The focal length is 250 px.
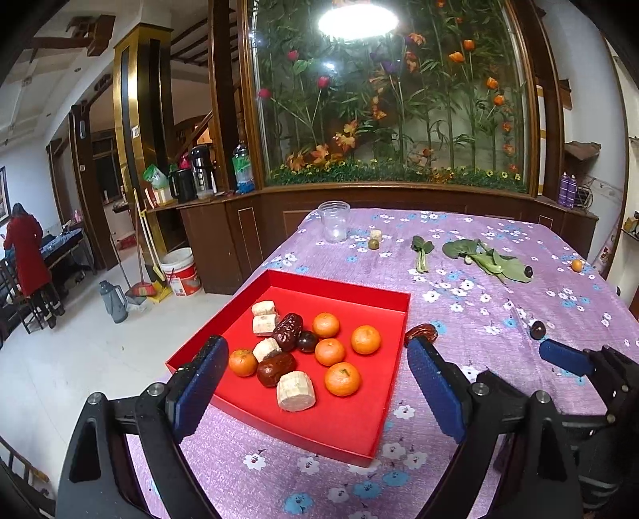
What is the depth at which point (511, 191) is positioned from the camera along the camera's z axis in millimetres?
1129

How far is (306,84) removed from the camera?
3.833 ft

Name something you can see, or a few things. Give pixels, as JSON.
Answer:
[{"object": "shallow red square tray", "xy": [393, 383]}]

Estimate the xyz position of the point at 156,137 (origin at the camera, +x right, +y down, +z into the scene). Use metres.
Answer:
(-1.395, -1.135, 1.543)

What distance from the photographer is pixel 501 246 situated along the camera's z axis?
0.50m

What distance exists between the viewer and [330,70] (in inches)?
42.90

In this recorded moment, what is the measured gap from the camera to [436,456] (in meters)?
0.15

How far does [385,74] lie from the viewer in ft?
3.41

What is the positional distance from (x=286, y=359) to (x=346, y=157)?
1361 millimetres

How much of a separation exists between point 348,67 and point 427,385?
1.56 metres

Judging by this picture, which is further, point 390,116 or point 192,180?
point 192,180

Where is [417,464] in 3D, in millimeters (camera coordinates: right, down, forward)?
(88, 174, 153)

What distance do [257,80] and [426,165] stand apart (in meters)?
1.20

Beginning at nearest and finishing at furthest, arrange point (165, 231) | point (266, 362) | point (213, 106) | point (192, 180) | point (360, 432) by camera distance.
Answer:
point (360, 432)
point (266, 362)
point (213, 106)
point (192, 180)
point (165, 231)

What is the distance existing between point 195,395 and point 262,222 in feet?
5.30

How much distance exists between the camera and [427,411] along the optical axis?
20.2 centimetres

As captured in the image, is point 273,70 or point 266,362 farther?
point 273,70

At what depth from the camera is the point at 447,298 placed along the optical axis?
13.60 inches
